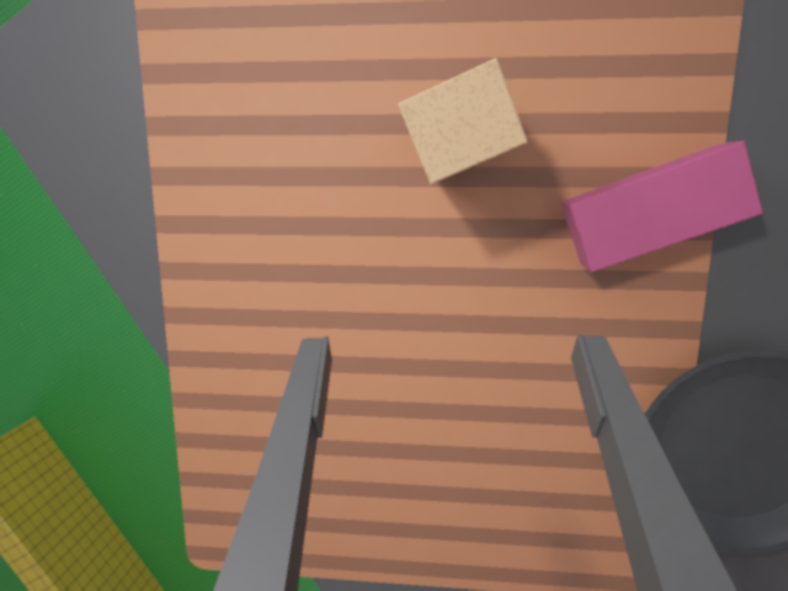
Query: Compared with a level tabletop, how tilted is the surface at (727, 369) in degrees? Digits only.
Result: 27
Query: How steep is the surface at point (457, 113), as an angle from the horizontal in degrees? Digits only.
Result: 0
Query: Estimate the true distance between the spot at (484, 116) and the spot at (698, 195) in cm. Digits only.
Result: 15.9
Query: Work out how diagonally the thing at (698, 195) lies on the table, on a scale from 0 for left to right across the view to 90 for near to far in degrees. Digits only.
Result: 21
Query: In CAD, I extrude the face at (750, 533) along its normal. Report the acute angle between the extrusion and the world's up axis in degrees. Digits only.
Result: 29
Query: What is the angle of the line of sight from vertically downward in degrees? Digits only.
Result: 14
